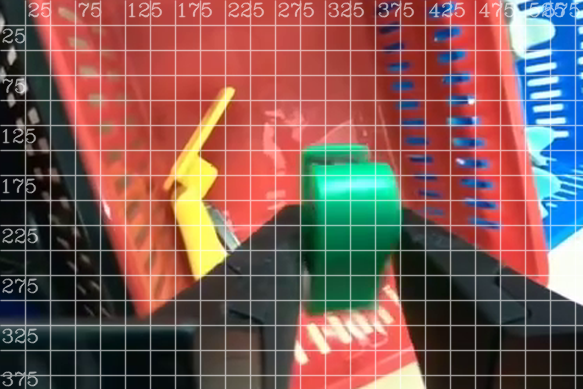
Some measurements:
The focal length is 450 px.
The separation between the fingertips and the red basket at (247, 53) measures 7.9 centimeters.
